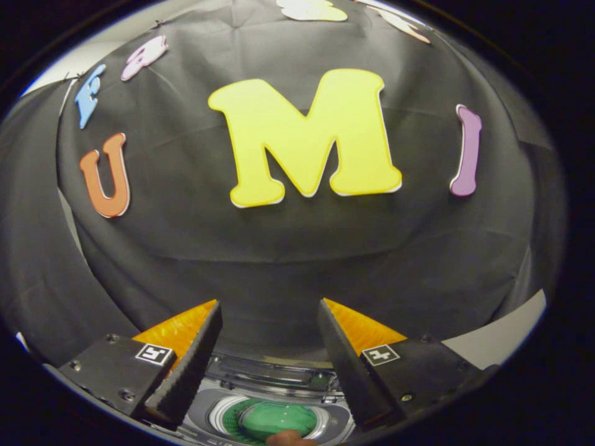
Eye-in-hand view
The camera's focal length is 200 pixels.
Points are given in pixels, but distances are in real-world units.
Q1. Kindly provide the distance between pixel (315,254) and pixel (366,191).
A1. 8.1 inches.

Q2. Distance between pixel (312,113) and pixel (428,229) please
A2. 16.5 inches.

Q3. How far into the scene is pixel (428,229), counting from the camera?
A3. 17.2 inches.

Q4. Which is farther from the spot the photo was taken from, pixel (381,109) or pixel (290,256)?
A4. Pixel (290,256).

